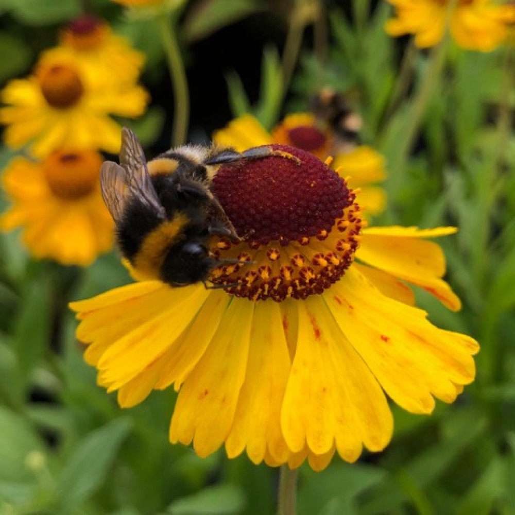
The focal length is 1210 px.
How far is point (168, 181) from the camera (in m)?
0.15
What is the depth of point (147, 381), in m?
0.16
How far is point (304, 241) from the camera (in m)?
0.16
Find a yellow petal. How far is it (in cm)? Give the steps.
Location: (262, 390)
Edge pixels: (255, 463), (272, 302)
Size in pixels = √((272 − 255)² + (463 − 302)²) = 162 px
Real size ≈ 2.0 cm
Distance from the camera = focal length × real size ÷ size in pixels = 1210 × 2.0 ÷ 162 = 14.9 cm
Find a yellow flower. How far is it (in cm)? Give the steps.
Location: (287, 325)
Edge pixels: (86, 356), (457, 300)
Size in pixels = √((457 − 86)² + (356 − 300)²) = 375 px
Real size ≈ 4.8 cm
Distance from the camera = focal length × real size ÷ size in pixels = 1210 × 4.8 ÷ 375 = 15.5 cm
